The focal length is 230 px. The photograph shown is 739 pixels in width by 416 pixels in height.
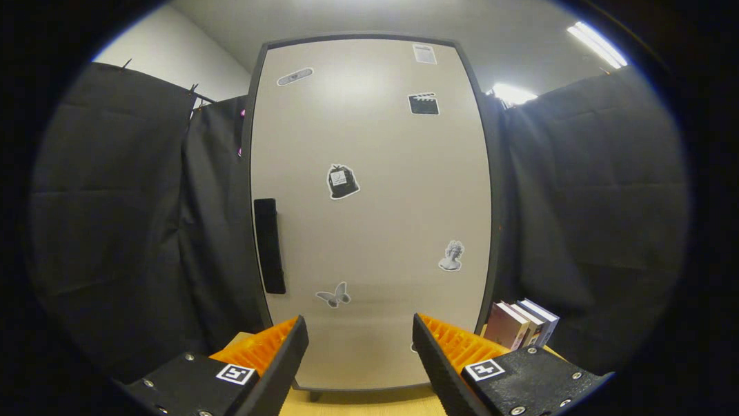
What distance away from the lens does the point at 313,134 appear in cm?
29.0

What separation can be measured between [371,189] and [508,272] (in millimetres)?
970

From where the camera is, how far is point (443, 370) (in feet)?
0.250

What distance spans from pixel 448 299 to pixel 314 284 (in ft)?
0.665

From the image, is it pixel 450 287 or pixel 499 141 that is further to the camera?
pixel 499 141

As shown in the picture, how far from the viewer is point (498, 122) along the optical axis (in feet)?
3.227

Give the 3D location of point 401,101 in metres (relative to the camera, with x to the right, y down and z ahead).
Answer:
(0.048, -0.178, 0.295)

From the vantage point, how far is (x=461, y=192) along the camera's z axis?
30.2cm

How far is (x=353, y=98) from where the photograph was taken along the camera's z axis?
29.1cm

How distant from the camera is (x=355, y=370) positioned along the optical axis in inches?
11.81

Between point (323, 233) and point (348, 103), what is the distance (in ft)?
0.700

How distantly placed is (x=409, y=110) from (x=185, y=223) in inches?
48.68

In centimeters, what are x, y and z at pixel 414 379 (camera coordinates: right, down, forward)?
(9.1, 37.2, 30.5)

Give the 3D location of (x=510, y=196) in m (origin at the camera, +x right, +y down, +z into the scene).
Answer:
(0.679, -0.076, 0.936)

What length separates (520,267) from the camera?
87.2 cm

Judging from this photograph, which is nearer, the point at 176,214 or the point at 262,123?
the point at 262,123

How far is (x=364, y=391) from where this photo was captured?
30.1cm

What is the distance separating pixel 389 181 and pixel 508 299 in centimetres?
105.2

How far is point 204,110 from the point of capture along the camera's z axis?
894 mm

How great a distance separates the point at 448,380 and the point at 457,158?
11.89 inches
